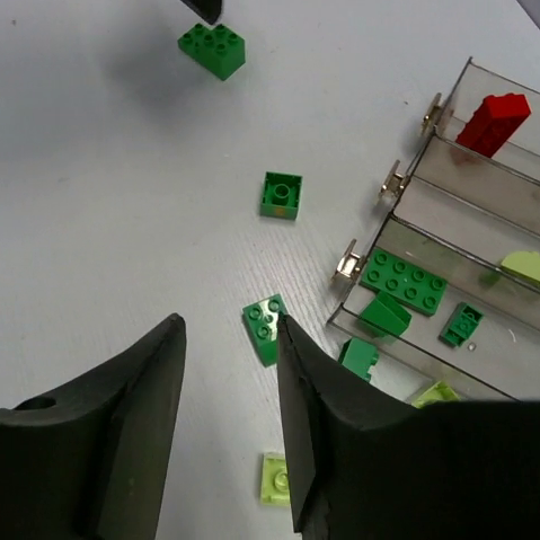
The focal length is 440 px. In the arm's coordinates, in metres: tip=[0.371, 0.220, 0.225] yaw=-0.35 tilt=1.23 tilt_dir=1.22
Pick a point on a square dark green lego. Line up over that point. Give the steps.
Square dark green lego: at (283, 187)
Where the gripper would land: (239, 386)
Offset right in the image: about 0.035 m
Offset up in the image: about 0.161 m
Image right, in the arm's axes = (cos(yaw), sin(yaw)) = (cos(-0.35), sin(-0.35)) = (0.939, -0.343)
Image up, in the arm's axes = (-sin(yaw), cos(yaw)) = (0.343, 0.939)
Move = offset right * image right + offset up * image up = 0.035 * (0.939, -0.343) + 0.161 * (0.343, 0.939) = (0.088, 0.139) m
Target = tip + move = (0.371, 0.220) + (0.088, 0.139) = (0.459, 0.359) m
Distance to move = sqrt(0.088^2 + 0.139^2) = 0.165 m
Already lined up (within 0.02 m)? 0.165 >= 0.02, so no
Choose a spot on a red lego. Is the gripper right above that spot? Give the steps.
Red lego: at (501, 116)
Where the gripper would land: (239, 386)
Offset right in the image: about 0.200 m
Offset up in the image: about 0.196 m
Image right, in the arm's axes = (cos(yaw), sin(yaw)) = (cos(-0.35), sin(-0.35)) = (0.939, -0.343)
Image up, in the arm's axes = (-sin(yaw), cos(yaw)) = (0.343, 0.939)
Move = offset right * image right + offset up * image up = 0.200 * (0.939, -0.343) + 0.196 * (0.343, 0.939) = (0.255, 0.115) m
Target = tip + move = (0.371, 0.220) + (0.255, 0.115) = (0.626, 0.335) m
Distance to move = sqrt(0.255^2 + 0.115^2) = 0.280 m
Lined up (within 0.02 m)? 0.280 >= 0.02, so no
